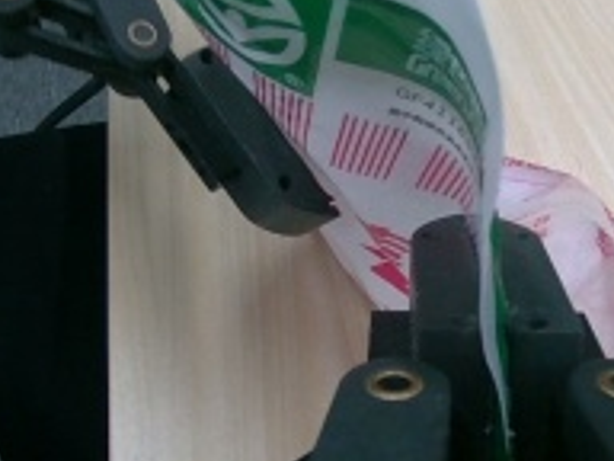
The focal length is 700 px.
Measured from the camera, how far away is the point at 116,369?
0.730 ft

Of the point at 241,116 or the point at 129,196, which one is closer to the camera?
the point at 241,116

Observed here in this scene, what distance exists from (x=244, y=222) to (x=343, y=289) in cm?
4.4

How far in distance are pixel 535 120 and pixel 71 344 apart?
0.752 feet

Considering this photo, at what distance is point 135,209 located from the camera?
255 mm

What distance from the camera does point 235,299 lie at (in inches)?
9.25

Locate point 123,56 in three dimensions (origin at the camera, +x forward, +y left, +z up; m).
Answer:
(0.134, 0.033, 0.032)

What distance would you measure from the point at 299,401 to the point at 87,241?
0.18 metres

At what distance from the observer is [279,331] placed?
8.99 inches

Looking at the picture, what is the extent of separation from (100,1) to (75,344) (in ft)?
0.77

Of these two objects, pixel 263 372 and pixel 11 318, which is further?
pixel 11 318

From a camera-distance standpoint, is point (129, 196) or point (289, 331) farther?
point (129, 196)

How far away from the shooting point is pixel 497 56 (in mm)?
298

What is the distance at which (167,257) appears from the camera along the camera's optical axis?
24.4 centimetres

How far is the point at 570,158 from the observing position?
0.872 ft

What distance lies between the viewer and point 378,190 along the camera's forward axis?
12.5 centimetres

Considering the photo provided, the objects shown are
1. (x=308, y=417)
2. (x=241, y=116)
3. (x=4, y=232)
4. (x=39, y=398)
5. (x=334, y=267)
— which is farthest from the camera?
(x=4, y=232)

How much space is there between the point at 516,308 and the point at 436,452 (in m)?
0.03

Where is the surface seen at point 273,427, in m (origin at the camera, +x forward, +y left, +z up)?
(0.211, 0.009, -0.059)

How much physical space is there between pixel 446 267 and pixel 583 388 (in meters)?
0.03

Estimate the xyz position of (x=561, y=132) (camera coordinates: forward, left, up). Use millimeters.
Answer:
(273, -104, 40)

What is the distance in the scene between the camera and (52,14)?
135mm

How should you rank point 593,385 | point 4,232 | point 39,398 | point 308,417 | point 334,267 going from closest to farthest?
point 593,385 < point 308,417 < point 334,267 < point 39,398 < point 4,232
